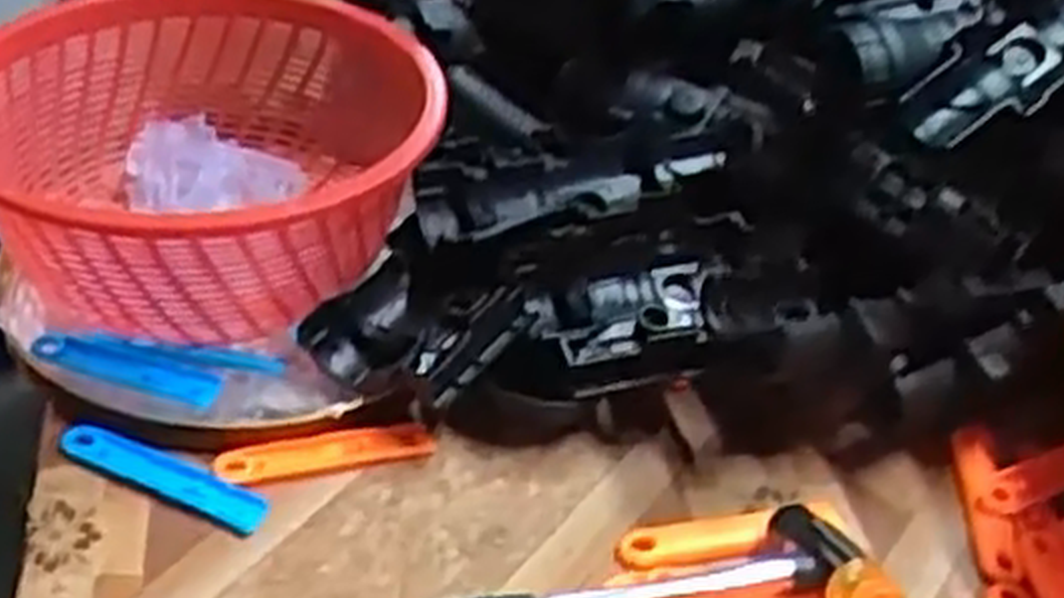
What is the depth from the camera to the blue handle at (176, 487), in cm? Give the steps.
Edge pixels: (64, 431), (264, 520)
Physical span parallel to the image plane ≈ 7.3 cm
Span in pixels = √((264 - 64)² + (520 - 431)²) = 219 px
Focal length ≈ 1350 px
Distance from the camera = focal length · physical span / span in pixels = 1350 · 7.3 / 219 = 45.0 cm
